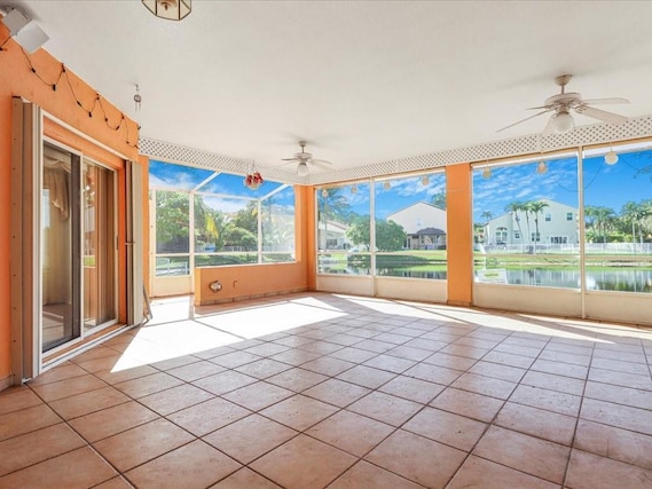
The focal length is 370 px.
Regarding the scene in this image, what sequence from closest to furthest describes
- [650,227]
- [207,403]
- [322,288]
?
[207,403] → [650,227] → [322,288]

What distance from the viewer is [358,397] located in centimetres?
283

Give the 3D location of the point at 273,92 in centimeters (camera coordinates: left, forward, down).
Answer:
(62, 426, -178)

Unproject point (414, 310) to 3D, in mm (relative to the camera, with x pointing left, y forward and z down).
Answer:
(-1561, 6485, 1176)

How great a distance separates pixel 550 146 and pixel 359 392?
530 cm

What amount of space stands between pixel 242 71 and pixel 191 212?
17.7 feet

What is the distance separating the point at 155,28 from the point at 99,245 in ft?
9.79

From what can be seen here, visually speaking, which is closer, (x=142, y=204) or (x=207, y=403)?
(x=207, y=403)

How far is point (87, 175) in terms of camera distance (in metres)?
4.50

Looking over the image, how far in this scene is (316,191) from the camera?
942 centimetres

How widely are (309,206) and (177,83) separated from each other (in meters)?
5.62

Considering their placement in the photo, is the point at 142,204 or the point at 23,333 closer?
the point at 23,333

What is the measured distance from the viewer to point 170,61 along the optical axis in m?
3.54

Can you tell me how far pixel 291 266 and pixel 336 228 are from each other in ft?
4.77

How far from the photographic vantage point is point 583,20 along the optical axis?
2.96m

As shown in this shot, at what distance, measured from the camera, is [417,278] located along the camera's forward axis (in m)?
7.72

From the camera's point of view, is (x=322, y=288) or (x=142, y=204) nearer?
(x=142, y=204)

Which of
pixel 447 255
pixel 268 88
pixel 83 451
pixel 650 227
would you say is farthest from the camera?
pixel 447 255

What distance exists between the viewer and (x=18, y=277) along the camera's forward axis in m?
3.05

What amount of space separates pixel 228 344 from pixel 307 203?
18.6 ft

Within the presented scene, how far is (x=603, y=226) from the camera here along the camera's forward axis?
576cm

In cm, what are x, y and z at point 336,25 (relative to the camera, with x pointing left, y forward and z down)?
(-8, 300, -180)

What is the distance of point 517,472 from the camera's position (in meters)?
1.91
